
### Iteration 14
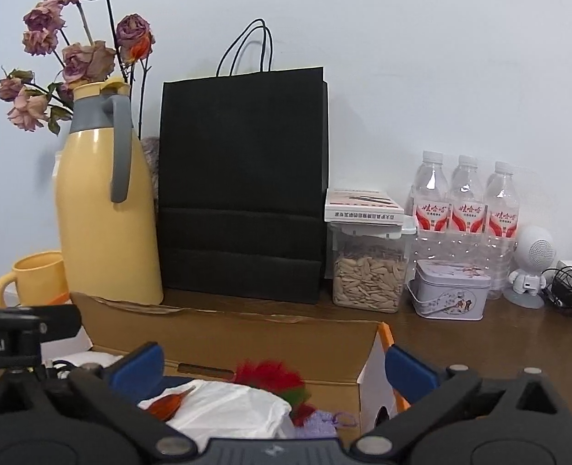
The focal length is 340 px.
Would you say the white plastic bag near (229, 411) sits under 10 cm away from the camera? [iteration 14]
no

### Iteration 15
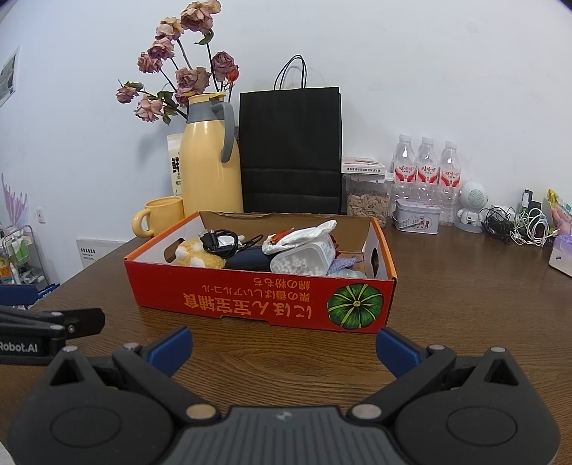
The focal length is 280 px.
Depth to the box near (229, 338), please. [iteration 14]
30 cm
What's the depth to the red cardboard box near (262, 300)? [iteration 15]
30 cm
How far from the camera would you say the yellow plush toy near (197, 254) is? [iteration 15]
38 cm
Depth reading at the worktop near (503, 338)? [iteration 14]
37 cm
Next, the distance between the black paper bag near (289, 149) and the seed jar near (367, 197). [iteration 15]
21 cm
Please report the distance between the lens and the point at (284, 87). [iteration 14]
43 cm
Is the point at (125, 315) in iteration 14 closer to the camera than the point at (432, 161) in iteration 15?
yes
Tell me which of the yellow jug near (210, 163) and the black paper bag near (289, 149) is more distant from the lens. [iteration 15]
the black paper bag
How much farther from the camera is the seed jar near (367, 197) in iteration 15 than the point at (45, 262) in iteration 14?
19 cm
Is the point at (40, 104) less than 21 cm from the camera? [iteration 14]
no
